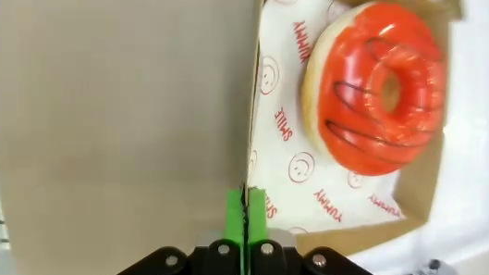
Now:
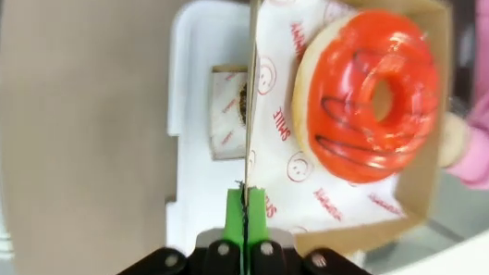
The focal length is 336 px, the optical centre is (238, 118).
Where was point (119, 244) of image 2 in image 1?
[183, 202]
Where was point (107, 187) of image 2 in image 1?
[161, 88]
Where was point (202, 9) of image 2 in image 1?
out of view
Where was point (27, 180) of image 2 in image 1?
[28, 86]
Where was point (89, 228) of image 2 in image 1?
[127, 170]
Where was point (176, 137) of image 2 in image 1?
hidden
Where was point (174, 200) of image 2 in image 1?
hidden
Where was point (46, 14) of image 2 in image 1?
out of view
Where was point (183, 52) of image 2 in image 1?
out of view
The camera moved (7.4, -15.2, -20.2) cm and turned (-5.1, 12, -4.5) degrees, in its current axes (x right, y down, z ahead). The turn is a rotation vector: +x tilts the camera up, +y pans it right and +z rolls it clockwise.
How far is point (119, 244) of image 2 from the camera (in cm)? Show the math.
In image 1: (183, 202)
Lens distortion: too large to triangulate
Depth by eye ≈ 46.6 cm
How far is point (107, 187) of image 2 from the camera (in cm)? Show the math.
In image 1: (161, 88)
Lens distortion: too large to triangulate
Depth by eye ≈ 44.7 cm
